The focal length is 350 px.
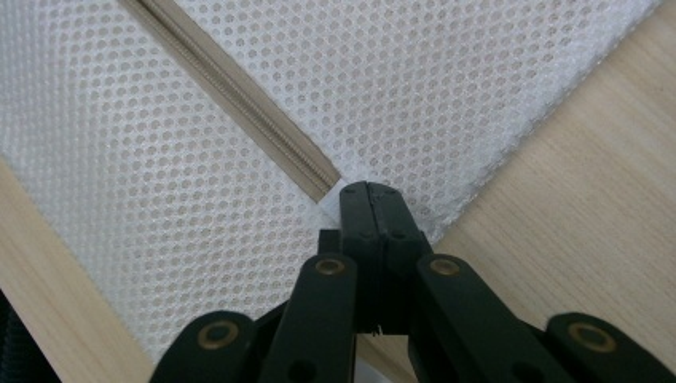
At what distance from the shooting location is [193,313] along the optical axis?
115mm

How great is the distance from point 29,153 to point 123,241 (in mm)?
55

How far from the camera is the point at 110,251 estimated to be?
0.412ft

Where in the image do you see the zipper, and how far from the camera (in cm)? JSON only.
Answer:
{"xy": [241, 88], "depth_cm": 12.1}

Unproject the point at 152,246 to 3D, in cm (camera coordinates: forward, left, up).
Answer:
(12.3, 6.6, -2.0)

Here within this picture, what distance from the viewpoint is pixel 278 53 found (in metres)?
0.120

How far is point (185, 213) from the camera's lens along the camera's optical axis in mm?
122

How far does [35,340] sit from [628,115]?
0.215m

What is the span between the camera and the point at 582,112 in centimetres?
10.6

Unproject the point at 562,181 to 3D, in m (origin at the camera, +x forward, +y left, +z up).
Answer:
(0.105, -0.068, 0.003)

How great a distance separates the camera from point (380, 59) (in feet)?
0.377

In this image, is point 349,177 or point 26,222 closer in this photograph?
point 349,177

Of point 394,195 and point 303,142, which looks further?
point 303,142

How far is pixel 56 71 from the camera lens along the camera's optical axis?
135 millimetres

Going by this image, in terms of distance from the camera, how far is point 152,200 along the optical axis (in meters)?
0.124

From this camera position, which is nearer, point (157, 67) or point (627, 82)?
point (627, 82)

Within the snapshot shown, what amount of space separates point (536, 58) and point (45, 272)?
187mm

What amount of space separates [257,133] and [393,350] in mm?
83
